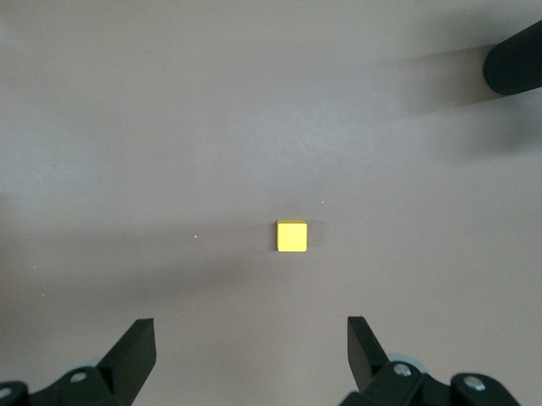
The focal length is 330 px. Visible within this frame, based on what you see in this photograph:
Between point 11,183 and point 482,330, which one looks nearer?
point 11,183

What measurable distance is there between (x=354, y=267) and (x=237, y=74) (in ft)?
1.36

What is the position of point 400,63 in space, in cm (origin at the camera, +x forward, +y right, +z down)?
(58.1, 22.7, -25.1)

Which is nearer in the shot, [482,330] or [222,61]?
[222,61]

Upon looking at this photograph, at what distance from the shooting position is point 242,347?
636mm

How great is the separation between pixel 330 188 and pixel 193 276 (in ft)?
1.00

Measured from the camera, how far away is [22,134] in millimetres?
587

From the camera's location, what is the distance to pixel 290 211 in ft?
2.00

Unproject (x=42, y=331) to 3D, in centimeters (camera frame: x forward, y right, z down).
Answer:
(62.8, -44.6, 24.6)

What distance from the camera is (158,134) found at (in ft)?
1.94

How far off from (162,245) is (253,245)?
171mm

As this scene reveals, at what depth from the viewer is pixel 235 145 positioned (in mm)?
594

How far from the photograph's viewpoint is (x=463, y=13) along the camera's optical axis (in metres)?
0.57

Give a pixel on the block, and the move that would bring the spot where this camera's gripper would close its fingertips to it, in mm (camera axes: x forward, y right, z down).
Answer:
(292, 236), offset (411, 45, -4)

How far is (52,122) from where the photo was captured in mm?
585

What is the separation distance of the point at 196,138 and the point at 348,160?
28.0 cm

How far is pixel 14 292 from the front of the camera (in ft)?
2.03
